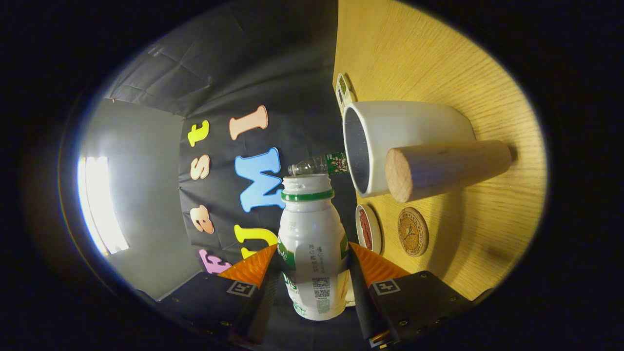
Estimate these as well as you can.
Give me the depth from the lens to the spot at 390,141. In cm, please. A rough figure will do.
8

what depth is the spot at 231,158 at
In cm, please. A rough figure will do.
78

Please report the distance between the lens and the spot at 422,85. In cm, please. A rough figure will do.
11

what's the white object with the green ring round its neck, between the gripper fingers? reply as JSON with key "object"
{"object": "bottle"}

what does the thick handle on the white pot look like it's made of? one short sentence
It looks like it's made of wood.

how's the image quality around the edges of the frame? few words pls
Heavy fisheye distortion, black vignetted corners

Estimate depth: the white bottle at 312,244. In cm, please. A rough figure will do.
10

